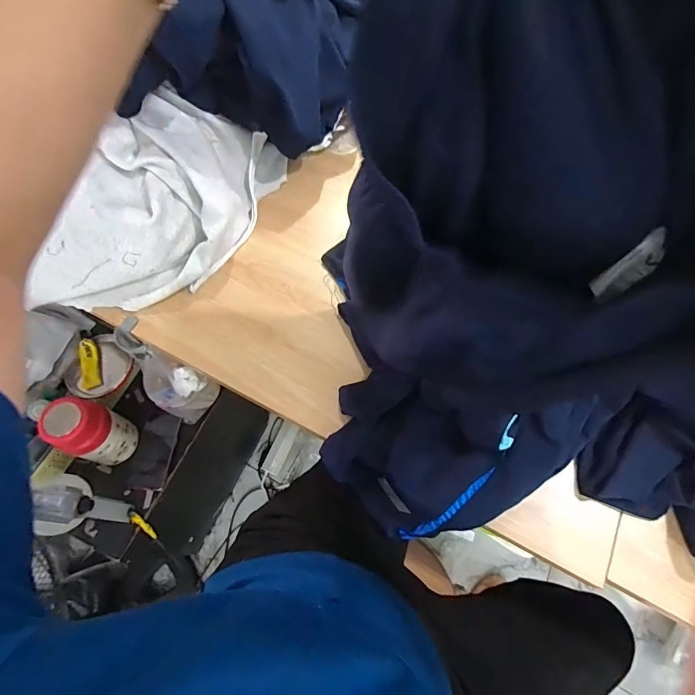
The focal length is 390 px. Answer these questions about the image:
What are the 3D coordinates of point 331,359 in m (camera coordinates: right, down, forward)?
(-0.023, 0.017, 0.562)

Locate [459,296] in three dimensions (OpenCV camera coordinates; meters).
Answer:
(0.075, -0.034, 0.263)

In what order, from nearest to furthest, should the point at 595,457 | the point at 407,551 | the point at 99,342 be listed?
the point at 595,457 → the point at 407,551 → the point at 99,342

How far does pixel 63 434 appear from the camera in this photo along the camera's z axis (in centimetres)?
67.4

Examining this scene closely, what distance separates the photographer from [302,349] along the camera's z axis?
1.892ft

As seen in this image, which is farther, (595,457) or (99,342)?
(99,342)

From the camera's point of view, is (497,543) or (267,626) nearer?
(267,626)

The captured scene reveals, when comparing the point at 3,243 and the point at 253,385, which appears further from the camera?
the point at 253,385

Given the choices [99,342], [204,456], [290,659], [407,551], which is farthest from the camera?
[204,456]

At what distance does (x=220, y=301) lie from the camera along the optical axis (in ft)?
1.987

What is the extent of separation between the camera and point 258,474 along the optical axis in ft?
4.173

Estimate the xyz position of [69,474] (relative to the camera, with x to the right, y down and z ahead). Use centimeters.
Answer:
(-58.6, 26.9, 83.2)

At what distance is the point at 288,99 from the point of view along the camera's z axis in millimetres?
588

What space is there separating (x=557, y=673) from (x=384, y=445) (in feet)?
1.066

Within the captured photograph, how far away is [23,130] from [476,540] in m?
1.295

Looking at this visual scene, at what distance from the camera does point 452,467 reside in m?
0.500

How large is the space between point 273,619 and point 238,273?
0.496 metres

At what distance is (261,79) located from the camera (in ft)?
1.857

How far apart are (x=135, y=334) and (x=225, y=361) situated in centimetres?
14.6

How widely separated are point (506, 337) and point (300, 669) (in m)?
0.243

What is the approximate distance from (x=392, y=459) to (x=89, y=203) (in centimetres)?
56.0

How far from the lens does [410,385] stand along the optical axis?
0.506m

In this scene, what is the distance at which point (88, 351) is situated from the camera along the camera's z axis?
2.744 feet
